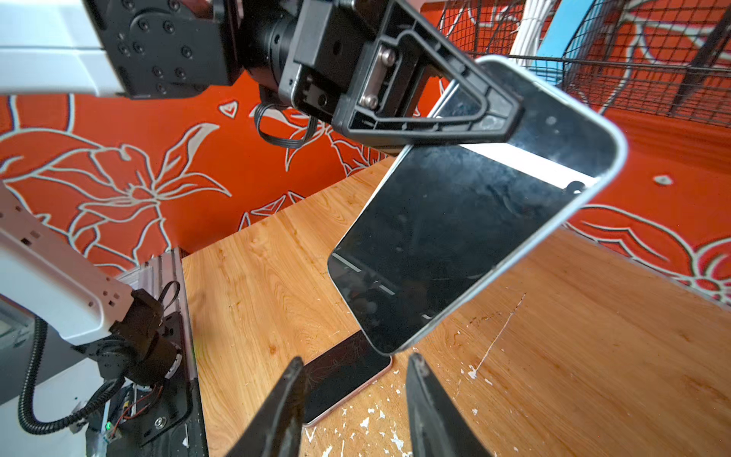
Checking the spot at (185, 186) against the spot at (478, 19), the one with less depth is the spot at (478, 19).
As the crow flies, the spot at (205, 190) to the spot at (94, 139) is two hundred nine millimetres.
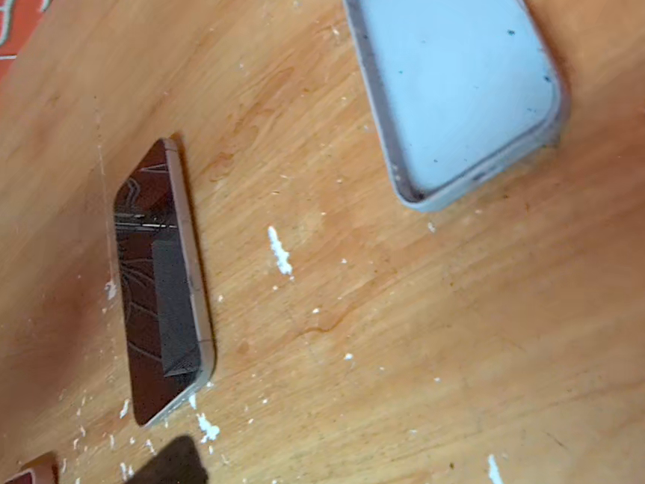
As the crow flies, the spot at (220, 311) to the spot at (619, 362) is two hundred five millimetres.
